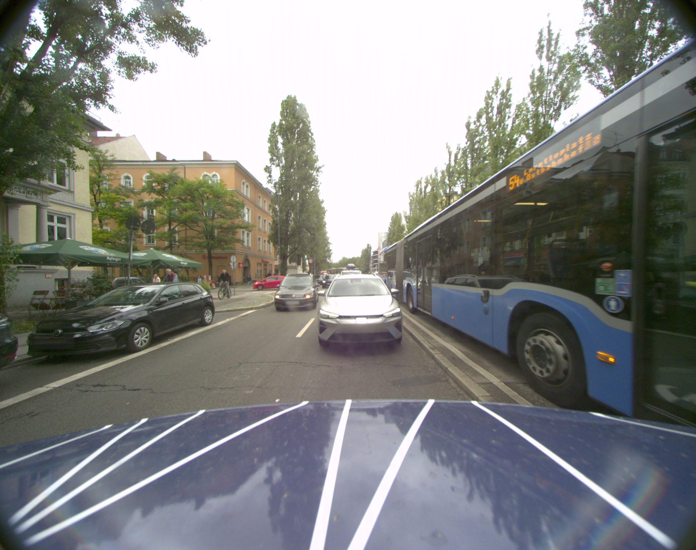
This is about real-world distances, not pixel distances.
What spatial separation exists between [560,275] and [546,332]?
0.63 meters

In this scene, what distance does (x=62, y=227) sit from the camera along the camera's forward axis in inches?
542

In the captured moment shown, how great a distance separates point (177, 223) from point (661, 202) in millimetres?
34043

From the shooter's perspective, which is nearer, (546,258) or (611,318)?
(611,318)

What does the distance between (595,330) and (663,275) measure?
203 cm

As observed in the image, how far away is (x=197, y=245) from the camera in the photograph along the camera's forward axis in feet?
97.7

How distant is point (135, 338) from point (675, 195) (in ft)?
29.4

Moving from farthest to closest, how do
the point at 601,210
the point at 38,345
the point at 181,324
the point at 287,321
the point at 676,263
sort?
the point at 287,321
the point at 181,324
the point at 38,345
the point at 676,263
the point at 601,210

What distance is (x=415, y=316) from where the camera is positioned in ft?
28.4

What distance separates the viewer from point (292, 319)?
9.39 metres

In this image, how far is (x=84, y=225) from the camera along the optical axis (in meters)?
14.7

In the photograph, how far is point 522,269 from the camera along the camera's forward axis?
117 inches

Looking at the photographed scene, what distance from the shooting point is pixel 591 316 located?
1994 millimetres

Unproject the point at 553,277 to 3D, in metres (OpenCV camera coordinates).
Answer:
(2.27, -0.01, 2.72)

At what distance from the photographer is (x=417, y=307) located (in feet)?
24.8

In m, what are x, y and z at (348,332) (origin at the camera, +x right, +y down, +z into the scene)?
(-0.02, 0.97, 4.37)

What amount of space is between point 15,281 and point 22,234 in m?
9.04

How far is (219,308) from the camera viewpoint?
12242 mm

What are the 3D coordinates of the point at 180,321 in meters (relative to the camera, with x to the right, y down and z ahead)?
(-4.42, 1.13, 6.39)

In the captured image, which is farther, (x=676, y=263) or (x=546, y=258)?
(x=676, y=263)

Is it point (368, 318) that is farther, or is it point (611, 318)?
point (368, 318)

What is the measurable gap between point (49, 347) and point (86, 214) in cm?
1583

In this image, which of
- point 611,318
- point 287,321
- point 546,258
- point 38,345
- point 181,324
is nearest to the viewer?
point 611,318
